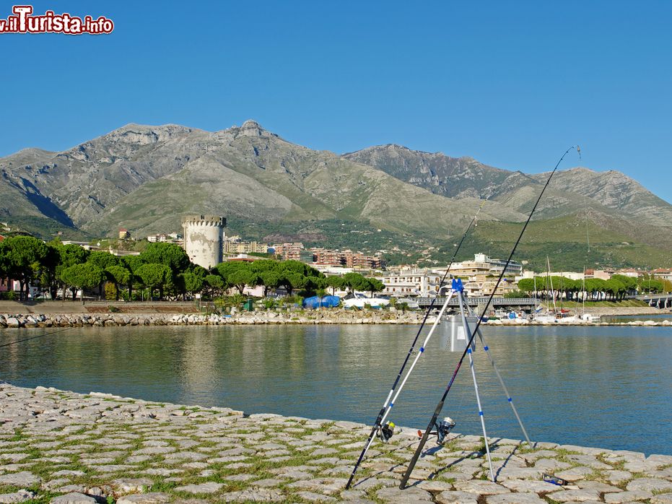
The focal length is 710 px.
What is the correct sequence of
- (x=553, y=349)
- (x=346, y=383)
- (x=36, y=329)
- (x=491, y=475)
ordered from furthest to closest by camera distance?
(x=36, y=329), (x=553, y=349), (x=346, y=383), (x=491, y=475)

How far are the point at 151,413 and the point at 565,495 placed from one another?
8.21 meters

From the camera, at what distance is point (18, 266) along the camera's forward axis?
60.1 metres

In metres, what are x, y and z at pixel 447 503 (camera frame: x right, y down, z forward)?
(1.22, 2.76, 7.81)

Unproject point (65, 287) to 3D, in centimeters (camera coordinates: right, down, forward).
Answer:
(-2555, 331, 6678)

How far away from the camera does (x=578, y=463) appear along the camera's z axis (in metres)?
9.72

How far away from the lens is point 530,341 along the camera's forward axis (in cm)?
5054

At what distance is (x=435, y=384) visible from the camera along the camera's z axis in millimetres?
22576

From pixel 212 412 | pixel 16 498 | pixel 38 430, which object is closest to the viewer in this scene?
pixel 16 498

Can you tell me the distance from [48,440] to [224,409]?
14.4ft

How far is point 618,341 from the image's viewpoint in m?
50.5

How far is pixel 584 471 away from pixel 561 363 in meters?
24.5

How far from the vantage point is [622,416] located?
1809 centimetres

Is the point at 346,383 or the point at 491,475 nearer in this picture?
the point at 491,475

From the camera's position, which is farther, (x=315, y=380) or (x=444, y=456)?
(x=315, y=380)

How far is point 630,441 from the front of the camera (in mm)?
14921

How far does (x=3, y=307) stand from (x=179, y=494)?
54.6 meters

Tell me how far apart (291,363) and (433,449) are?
65.2ft

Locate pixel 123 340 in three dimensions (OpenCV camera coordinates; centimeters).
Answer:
(-1282, 533, 4264)

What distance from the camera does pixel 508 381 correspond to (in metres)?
25.0

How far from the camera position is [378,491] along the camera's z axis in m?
8.24

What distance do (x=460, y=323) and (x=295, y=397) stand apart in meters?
10.4

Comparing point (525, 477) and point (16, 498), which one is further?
point (525, 477)
